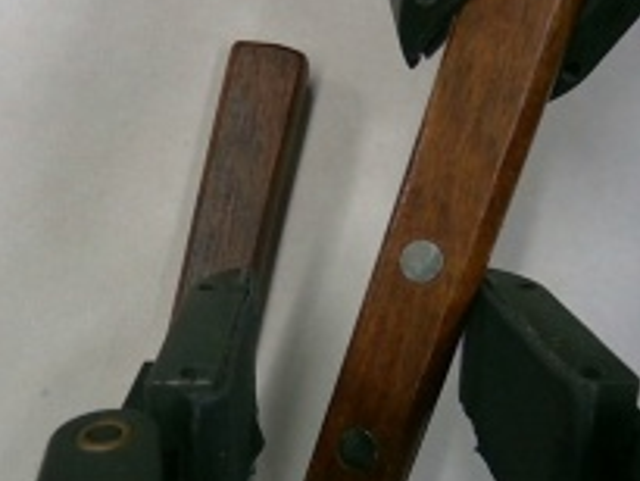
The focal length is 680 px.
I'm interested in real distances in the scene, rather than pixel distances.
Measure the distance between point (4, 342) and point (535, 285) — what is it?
9.9 centimetres

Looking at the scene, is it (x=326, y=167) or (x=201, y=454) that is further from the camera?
(x=326, y=167)

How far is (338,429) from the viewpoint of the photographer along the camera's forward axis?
0.09 meters

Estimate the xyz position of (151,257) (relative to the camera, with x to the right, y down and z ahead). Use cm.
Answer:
(-3.4, 0.4, 13.5)

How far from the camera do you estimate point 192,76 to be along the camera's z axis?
0.15 metres

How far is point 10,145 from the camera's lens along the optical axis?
0.14m

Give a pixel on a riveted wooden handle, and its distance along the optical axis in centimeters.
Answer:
(435, 195), 8.5 centimeters

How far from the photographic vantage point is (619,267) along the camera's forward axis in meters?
0.14

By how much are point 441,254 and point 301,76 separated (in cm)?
6.8

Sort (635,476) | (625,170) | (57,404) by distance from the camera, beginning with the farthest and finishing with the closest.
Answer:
(625,170) > (57,404) > (635,476)

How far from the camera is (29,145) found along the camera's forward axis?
5.52 inches

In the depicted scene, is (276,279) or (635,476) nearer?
(635,476)

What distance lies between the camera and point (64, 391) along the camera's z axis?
0.13 metres

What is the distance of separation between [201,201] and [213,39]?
0.04 meters

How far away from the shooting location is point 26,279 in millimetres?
132

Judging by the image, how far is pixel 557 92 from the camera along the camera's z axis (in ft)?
0.35

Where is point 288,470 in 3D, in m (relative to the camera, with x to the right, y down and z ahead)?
(-0.006, 0.043, 0.126)

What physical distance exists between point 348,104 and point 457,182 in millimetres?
67
